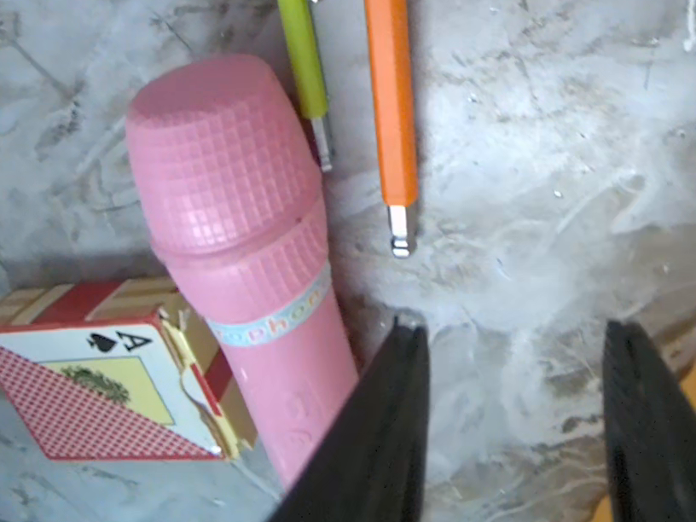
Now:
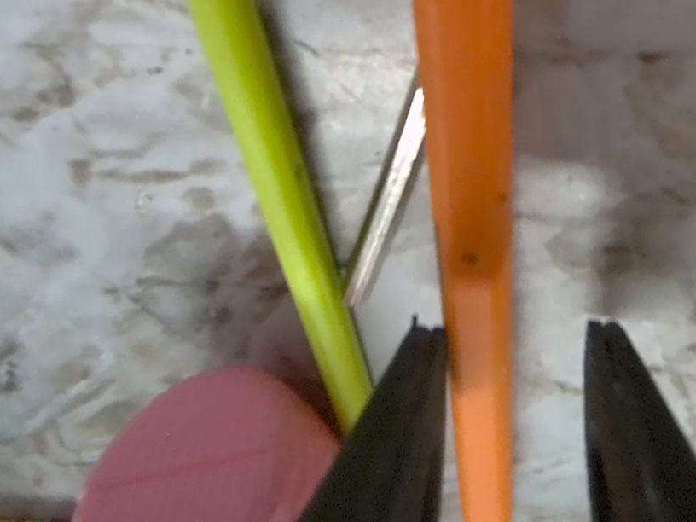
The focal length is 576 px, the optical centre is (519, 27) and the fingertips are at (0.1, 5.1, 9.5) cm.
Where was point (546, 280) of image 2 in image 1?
out of view
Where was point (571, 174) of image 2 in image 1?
out of view
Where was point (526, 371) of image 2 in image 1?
[423, 65]
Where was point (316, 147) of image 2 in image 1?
out of view
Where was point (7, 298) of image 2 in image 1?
[84, 36]
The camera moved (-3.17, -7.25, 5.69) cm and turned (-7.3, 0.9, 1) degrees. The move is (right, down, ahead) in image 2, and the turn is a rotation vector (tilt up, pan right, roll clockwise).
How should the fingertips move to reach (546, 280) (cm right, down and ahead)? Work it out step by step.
In image 1: out of view, so can't triangulate
Depth by eye ~ 9.9 cm
Right of the camera ~ 0.5 cm
Down from the camera ~ 4.1 cm
From the fingertips = (right, down, depth) - fingertips = (0.5, 4.1, 9.9) - (0.1, 5.1, 9.5) = (0.4, -1.0, 0.4) cm
Between the fingers? maybe
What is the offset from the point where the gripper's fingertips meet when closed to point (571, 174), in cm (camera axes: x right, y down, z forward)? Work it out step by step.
In image 1: out of view, so can't triangulate
Depth by eye ~ 8.8 cm
Right of the camera ~ 0.8 cm
Down from the camera ~ 2.1 cm
From the fingertips = (right, down, depth) - fingertips = (0.8, 2.1, 8.8) - (0.1, 5.1, 9.5) = (0.7, -3.0, -0.7) cm
Between the fingers? no
